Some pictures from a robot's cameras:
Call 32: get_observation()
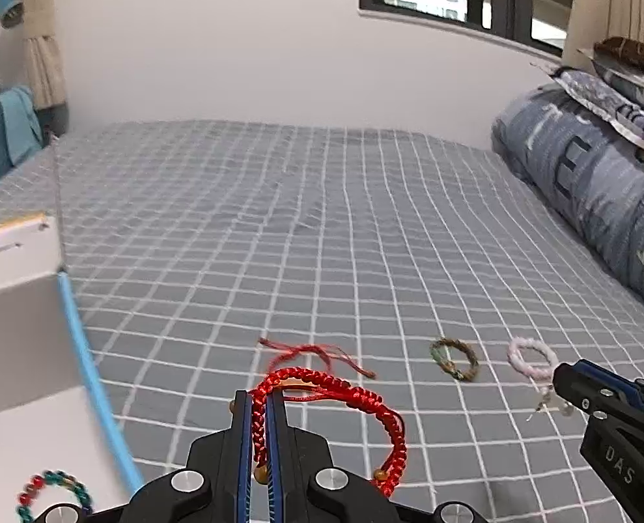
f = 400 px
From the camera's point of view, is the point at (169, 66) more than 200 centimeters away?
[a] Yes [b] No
b

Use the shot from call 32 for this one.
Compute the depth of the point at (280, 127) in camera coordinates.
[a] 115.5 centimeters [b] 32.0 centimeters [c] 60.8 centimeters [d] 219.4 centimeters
a

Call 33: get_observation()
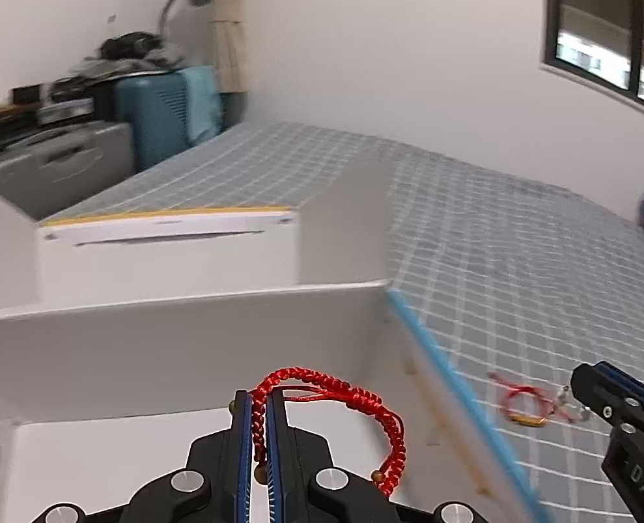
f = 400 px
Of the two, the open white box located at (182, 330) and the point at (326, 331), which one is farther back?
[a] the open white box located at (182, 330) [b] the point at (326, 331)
b

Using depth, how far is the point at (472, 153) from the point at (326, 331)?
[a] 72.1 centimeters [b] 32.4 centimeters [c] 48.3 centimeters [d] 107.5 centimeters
d

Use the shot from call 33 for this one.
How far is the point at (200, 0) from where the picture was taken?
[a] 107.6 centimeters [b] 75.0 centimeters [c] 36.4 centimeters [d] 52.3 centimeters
a

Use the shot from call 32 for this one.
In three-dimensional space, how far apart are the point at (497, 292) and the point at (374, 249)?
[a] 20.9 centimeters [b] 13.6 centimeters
a

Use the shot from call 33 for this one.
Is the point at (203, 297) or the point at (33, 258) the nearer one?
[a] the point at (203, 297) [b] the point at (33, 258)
a

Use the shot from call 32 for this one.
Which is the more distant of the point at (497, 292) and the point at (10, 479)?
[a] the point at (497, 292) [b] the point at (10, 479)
a

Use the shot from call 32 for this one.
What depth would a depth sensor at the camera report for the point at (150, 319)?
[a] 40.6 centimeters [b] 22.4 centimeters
a

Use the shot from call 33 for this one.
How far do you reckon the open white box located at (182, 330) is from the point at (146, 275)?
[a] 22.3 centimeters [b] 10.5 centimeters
a

